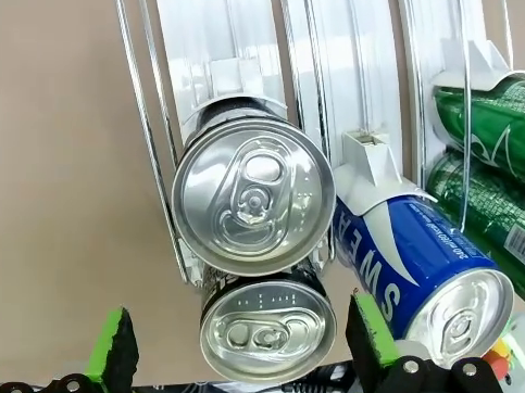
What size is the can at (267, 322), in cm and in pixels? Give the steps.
Actual size ≈ 5.0 cm
Edges: (201, 327), (334, 318)
Apparent size = √((334 - 201)² + (327 - 318)²) = 133 px
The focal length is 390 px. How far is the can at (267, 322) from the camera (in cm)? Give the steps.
Depth = focal length × actual size / apparent size = 390 × 5.0 / 133 = 14.7 cm
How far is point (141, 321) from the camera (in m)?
0.292
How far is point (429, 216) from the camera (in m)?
0.153
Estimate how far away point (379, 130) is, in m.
0.229
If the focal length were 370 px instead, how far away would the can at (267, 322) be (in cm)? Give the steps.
Depth = focal length × actual size / apparent size = 370 × 5.0 / 133 = 13.9 cm
